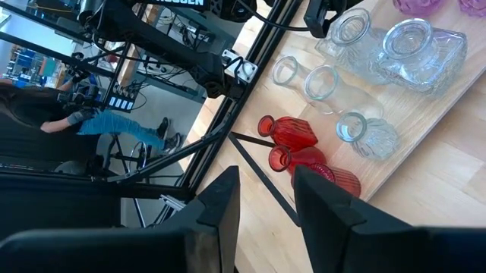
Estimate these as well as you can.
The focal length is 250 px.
How far away does the ribbed red vase at pixel [289, 130] sit from the point where this was shot?
[a] 87.1cm [b] 60.7cm [c] 42.3cm [d] 124.9cm
c

How much left-right adjustment before the fingers are lined up with the ribbed red vase at pixel [289, 130]?
[a] left 7.0cm [b] right 7.0cm
b

